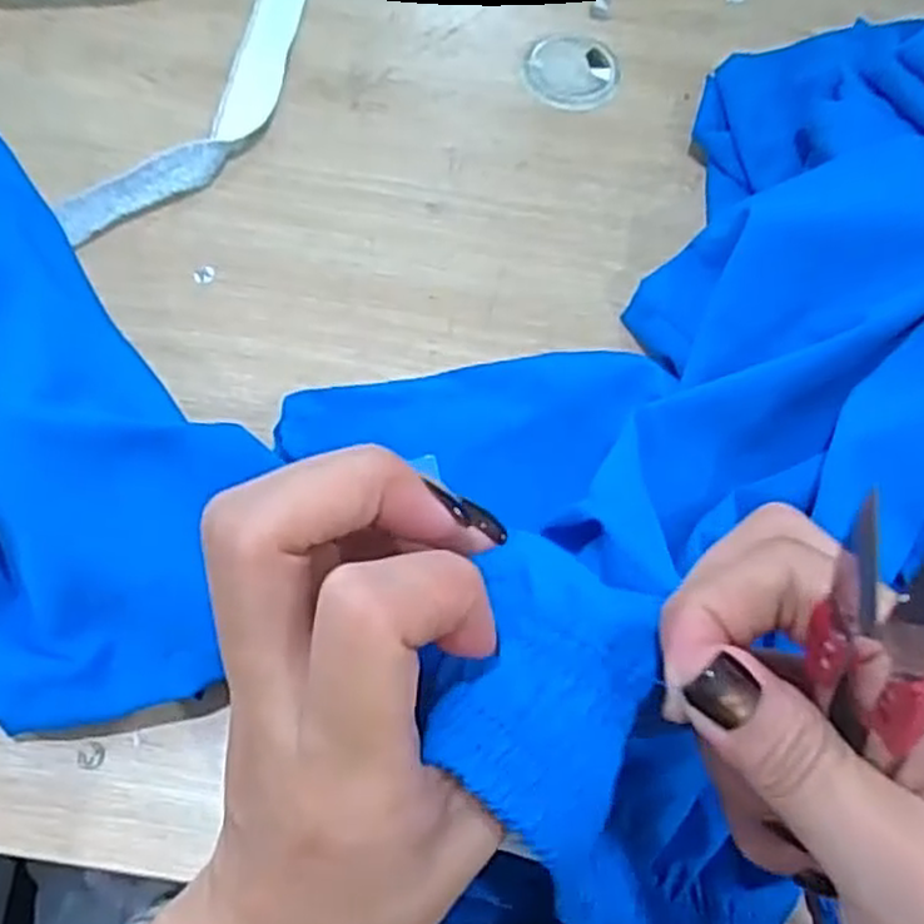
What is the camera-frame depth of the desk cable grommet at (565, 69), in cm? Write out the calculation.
Edge pixels: (523, 72), (619, 72)
Physical size across the view ≈ 6.2 cm
Size in pixels = 619 - 523 = 96 px
Focal length ≈ 890 px
Depth = focal length * physical size / size in pixels = 890 * 6.2 / 96 = 57.5 cm
